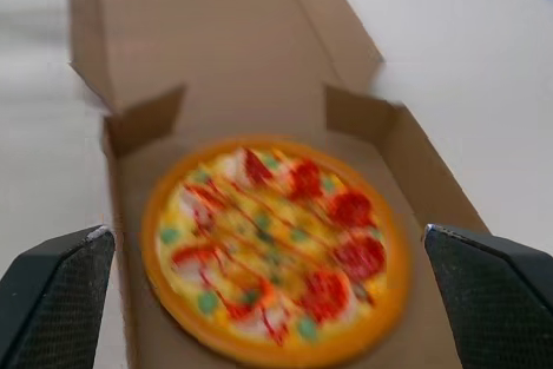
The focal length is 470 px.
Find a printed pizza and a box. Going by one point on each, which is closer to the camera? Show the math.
Printed pizza: pixel (274, 244), depth ≈ 26.7 cm
Box: pixel (158, 46), depth ≈ 40.6 cm
Comparison: 26.7 < 40.6
Closer: printed pizza
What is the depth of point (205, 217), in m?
0.270
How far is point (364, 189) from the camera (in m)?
0.299
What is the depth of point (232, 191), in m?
0.284
